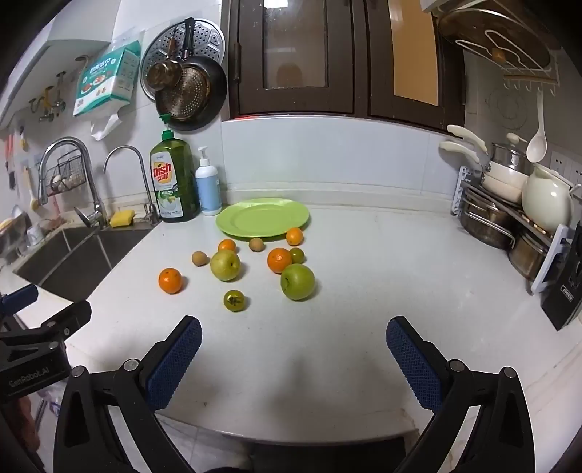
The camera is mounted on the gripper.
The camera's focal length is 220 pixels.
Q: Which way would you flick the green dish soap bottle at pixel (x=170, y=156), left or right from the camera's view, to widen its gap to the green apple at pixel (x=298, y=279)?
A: left
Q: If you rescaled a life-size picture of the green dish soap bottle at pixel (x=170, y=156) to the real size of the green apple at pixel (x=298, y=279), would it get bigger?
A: no
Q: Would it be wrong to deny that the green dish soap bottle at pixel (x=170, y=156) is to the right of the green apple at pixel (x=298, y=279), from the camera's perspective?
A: no
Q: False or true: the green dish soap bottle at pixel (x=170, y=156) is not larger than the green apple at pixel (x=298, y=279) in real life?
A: false
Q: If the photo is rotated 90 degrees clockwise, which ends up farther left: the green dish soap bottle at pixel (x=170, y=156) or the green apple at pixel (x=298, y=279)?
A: the green apple
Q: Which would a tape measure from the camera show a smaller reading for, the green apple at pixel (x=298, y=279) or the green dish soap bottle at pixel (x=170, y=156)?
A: the green apple
